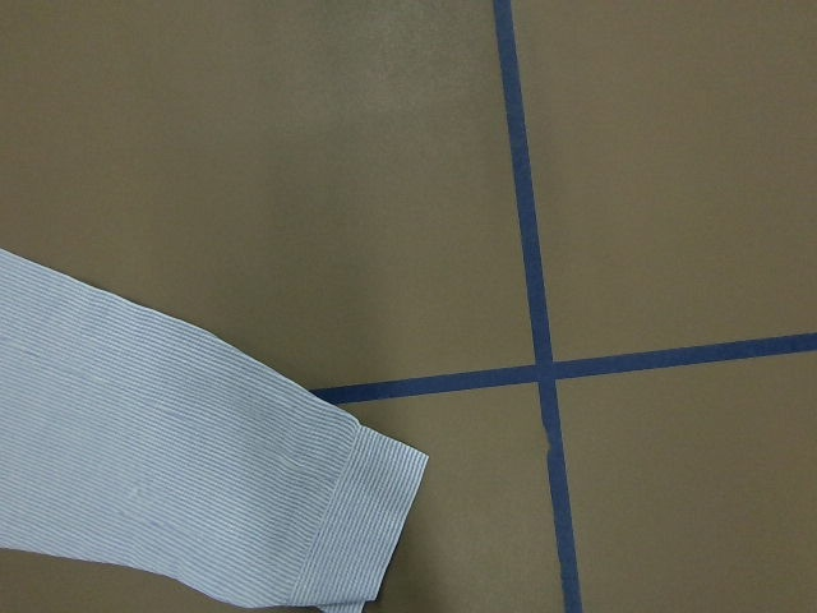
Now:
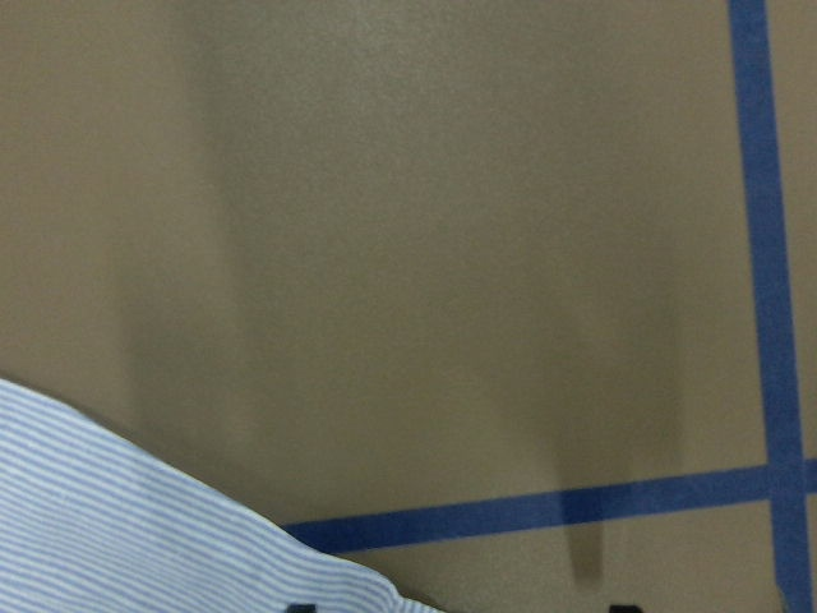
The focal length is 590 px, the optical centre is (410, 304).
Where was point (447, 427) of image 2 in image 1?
[384, 344]
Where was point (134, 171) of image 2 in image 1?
[244, 224]
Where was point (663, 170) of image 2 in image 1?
[484, 225]
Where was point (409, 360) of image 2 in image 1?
[366, 312]
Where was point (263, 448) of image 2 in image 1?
[298, 353]
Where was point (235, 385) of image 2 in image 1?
[286, 322]
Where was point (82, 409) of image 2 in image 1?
[216, 333]
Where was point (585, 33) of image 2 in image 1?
[448, 164]
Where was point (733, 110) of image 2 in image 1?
[516, 198]
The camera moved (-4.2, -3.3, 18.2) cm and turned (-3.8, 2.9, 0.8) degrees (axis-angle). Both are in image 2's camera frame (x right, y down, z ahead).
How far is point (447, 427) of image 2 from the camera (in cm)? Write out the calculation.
Same point in image 1: (384, 344)
Lens distortion: small
Corrected for the turn = (384, 344) rotated by (3.8, -2.9, -0.8) degrees = (354, 305)
Shift in y = 305 - 427 = -122 px
Pixels from centre = 305 - 304 = 1 px
Depth = (focal length · move down - pixels from centre · move ahead) / shift = (590 · (-3.3) - 1 · 18.2) / (-122) = (-1947 - 18.2) / (-122) = -1965.2 / (-122) = 16.1 cm
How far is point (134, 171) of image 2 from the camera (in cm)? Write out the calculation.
Same point in image 1: (244, 224)
Lens distortion: small
Corrected for the turn = (244, 224) rotated by (3.8, -2.9, -0.8) degrees = (208, 185)
Shift in x = 208 - 134 = 74 px
Pixels from centre = 208 - 410 = -202 px
Depth = (focal length · move right - pixels from centre · move ahead) / shift = (590 · (-4.2) - (-202) · 18.2) / 74 = (-2478 - (-3676.4)) / 74 = 1198.4 / 74 = 16.2 cm
